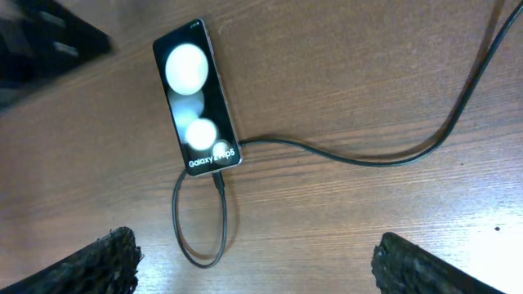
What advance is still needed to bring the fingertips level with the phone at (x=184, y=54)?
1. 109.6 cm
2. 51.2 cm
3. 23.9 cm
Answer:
3
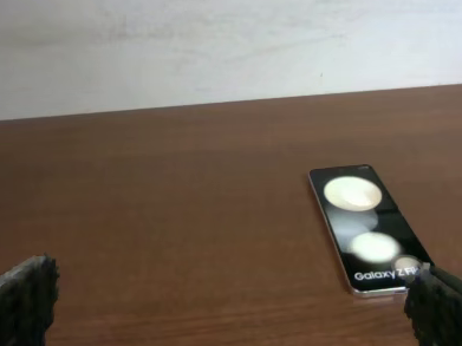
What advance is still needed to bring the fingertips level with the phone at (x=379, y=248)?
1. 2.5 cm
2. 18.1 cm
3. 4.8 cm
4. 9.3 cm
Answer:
2
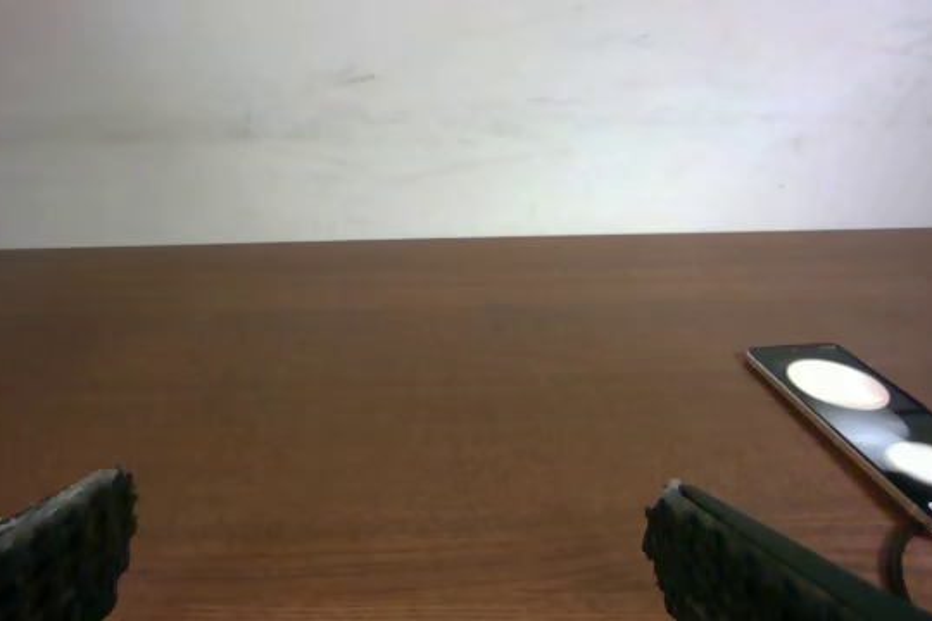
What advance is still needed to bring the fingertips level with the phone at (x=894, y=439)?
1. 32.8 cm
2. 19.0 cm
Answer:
2
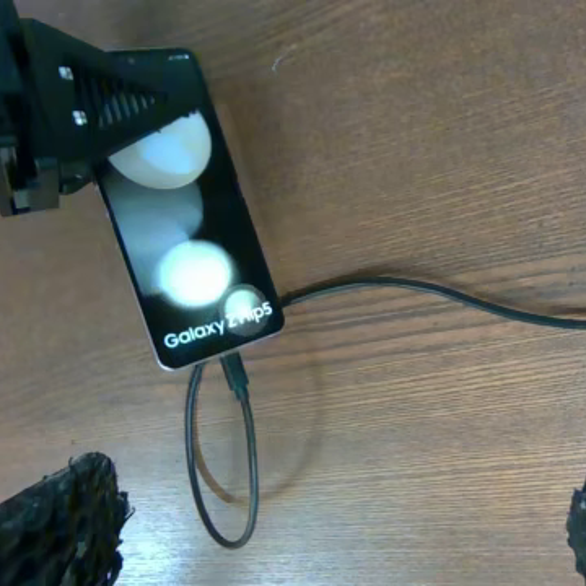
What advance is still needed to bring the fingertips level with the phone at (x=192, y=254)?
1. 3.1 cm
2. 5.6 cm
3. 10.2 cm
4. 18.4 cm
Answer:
4
